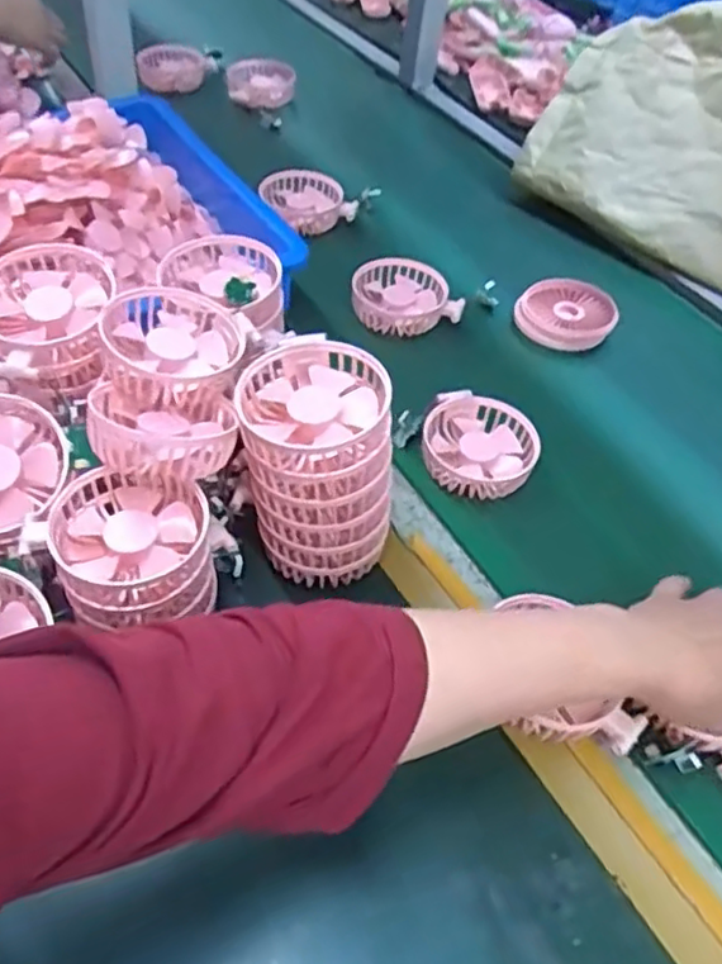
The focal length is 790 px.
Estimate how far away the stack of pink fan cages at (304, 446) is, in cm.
52.1
